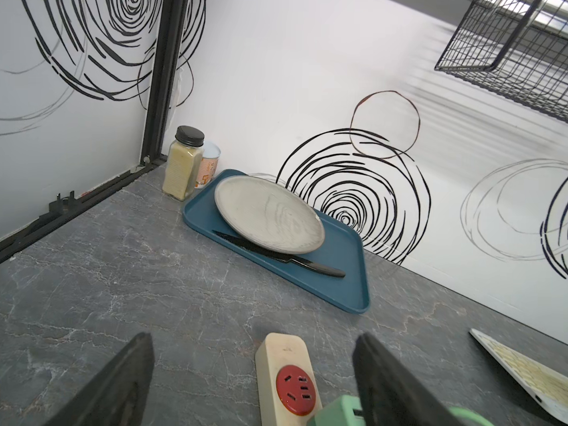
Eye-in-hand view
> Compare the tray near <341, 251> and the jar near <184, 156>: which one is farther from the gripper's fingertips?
The tray
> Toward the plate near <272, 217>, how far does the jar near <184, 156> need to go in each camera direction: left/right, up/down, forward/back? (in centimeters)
Right: 13.7 cm, then down: 9.4 cm, then forward: 7.1 cm
